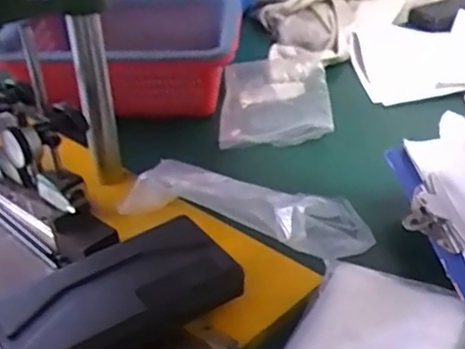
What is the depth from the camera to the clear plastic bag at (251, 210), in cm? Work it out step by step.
Opposite edges: (134, 182), (375, 238)
Physical span parallel to the image plane ≈ 25.2 cm
Span in pixels = √((375 - 134)² + (238 - 182)²) = 247 px
Focal length ≈ 640 px
Distance from the camera = focal length · physical span / span in pixels = 640 · 25.2 / 247 = 65.3 cm
